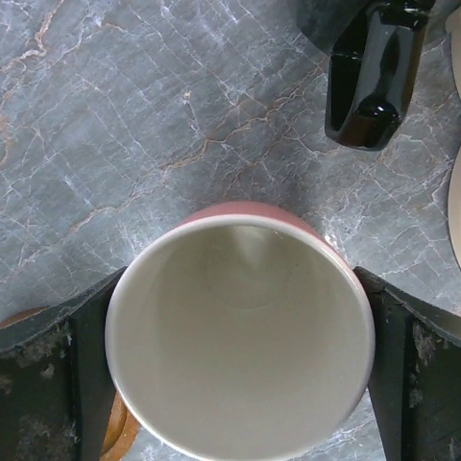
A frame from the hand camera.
Prompt: To place the mug seen at column 240, row 326 at the brown saucer seen at column 123, row 429, would a person move it down or up in the picture?
Response: down

Prompt: Looking at the image, are the gripper's fingertips to the left or to the right of the brown saucer seen at column 123, row 429?
Response: right

Prompt: Moving the brown saucer seen at column 123, row 429 horizontally to reach the mug seen at column 240, row 326: right or left?
Response: right

